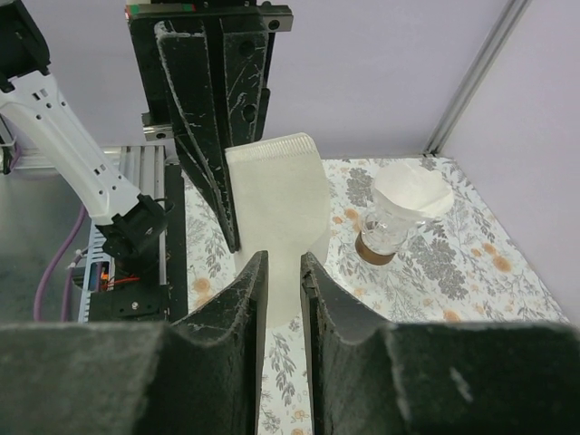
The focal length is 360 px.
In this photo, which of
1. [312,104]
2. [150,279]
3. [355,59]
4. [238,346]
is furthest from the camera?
[312,104]

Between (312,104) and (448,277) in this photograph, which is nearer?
(448,277)

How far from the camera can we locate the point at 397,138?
0.961 meters

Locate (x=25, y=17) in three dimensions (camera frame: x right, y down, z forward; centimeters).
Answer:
(-27.6, -21.1, 37.0)

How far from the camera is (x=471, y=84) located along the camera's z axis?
2.767 ft

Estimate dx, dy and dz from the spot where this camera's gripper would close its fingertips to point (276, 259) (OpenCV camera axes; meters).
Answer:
(-0.004, 0.005, 0.045)

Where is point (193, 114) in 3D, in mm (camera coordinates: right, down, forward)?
(-48, -52, 178)

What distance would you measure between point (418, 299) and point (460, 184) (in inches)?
15.24

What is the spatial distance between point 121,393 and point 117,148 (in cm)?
85.5

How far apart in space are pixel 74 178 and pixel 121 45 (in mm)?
321

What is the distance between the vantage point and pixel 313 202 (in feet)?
0.601

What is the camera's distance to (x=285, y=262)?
0.635 feet

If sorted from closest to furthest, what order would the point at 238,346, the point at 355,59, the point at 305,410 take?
the point at 238,346 < the point at 305,410 < the point at 355,59

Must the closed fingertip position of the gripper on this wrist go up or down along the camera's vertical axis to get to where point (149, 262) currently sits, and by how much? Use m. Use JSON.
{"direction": "down", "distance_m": 0.054}

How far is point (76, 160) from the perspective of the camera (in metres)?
0.435

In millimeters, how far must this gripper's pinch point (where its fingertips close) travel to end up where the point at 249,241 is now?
53

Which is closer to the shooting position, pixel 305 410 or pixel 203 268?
pixel 305 410

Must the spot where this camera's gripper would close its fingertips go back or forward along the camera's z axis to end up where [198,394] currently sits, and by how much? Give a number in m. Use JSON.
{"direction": "back", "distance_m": 0.102}

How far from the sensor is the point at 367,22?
0.697 m

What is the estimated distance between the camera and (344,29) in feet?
2.291

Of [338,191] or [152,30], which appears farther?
[338,191]

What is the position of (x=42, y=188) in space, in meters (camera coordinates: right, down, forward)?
(-0.477, -0.059, 0.680)

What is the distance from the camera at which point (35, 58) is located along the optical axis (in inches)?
15.43

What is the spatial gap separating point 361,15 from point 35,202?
714 millimetres

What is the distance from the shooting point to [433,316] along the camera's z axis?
25.00 inches

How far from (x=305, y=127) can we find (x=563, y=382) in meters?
0.871

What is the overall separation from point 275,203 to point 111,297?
18.74 inches
